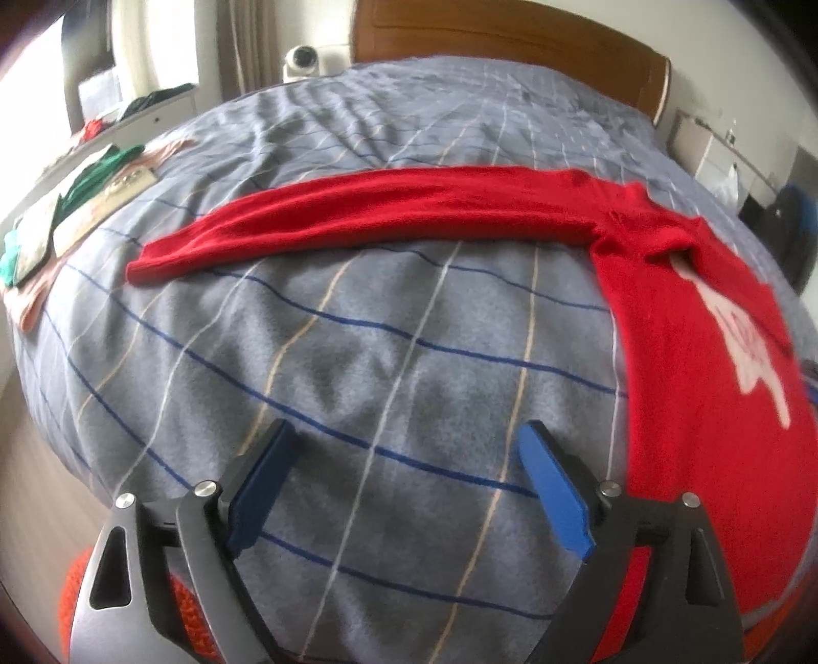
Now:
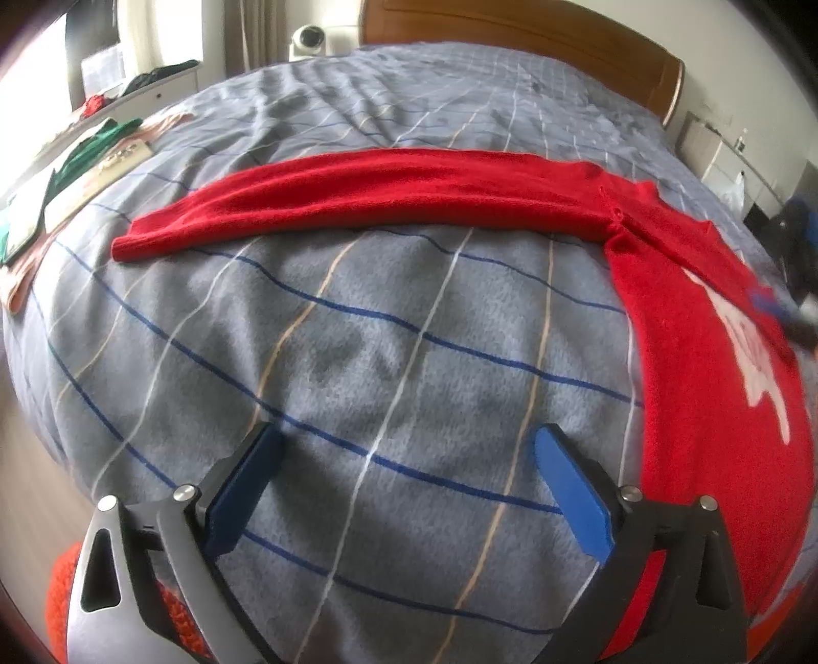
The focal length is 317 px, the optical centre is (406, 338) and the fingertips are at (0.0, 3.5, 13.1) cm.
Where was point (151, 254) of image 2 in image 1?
[165, 275]
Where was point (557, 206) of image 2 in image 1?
[541, 215]
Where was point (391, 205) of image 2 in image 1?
[385, 223]
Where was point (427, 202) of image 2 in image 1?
[418, 219]
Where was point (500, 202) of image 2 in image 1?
[487, 215]
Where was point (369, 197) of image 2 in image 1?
[365, 218]
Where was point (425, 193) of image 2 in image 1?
[416, 211]
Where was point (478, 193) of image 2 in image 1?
[466, 208]
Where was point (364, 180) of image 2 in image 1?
[360, 201]
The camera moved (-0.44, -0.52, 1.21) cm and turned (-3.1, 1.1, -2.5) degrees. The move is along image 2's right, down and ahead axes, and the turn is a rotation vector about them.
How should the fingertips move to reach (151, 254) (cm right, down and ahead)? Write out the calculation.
Match in image 1: (165, 275)
Lens distortion: too large to triangulate
Depth ≈ 12.6 cm
Right of the camera ≈ -13.9 cm
Down from the camera ≈ -4.6 cm
Offset = (right, down, depth) − fingertips = (-13.9, -4.6, 12.6) − (0.0, 3.5, 13.1) = (-13.9, -8.1, -0.5) cm
Between the fingers? no
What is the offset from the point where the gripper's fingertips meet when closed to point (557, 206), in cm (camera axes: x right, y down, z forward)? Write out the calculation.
Match in image 1: (541, 215)
Lens distortion: too large to triangulate
Depth ≈ 16.6 cm
Right of the camera ≈ 9.2 cm
Down from the camera ≈ -8.1 cm
Offset = (right, down, depth) − fingertips = (9.2, -8.1, 16.6) − (0.0, 3.5, 13.1) = (9.2, -11.6, 3.5) cm
Between the fingers? no
